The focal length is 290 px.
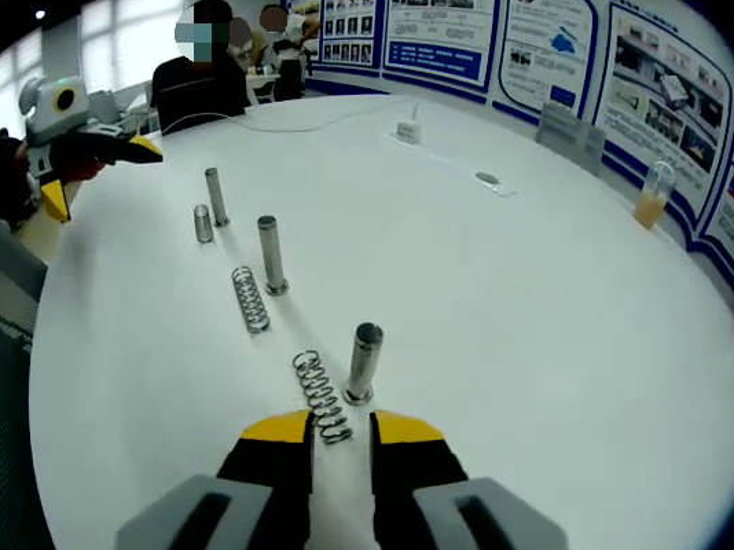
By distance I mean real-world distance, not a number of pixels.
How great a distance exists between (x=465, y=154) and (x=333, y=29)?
3421 millimetres

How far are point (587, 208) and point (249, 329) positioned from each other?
22.40 inches

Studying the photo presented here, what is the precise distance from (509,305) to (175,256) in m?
0.284

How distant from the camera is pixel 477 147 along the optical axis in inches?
21.20

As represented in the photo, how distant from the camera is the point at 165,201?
28.0cm

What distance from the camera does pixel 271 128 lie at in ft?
1.650

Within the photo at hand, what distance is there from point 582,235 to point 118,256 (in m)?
0.562

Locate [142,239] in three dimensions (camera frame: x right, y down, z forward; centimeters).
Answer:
(-22.4, -3.6, 22.5)

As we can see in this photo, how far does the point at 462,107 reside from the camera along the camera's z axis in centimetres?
197.8

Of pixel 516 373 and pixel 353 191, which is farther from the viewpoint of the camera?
pixel 353 191

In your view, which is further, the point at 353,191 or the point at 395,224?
the point at 353,191

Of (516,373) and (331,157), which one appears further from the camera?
(331,157)

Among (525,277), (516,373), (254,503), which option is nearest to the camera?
(254,503)

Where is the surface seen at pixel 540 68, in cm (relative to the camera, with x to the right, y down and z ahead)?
(121.0, -137.7, 130.8)

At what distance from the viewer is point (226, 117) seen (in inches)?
23.44

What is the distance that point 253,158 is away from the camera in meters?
0.378

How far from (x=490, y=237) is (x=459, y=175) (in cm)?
15.7

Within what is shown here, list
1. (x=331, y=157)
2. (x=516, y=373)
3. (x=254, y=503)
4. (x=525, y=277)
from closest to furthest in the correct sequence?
1. (x=254, y=503)
2. (x=516, y=373)
3. (x=525, y=277)
4. (x=331, y=157)

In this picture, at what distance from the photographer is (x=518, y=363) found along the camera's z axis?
173 millimetres

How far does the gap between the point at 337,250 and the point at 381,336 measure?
13.8cm

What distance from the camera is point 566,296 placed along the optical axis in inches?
9.01

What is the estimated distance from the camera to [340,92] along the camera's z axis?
2.990 metres

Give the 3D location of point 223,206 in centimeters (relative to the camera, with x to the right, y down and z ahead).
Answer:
(-13.3, -6.4, 24.2)
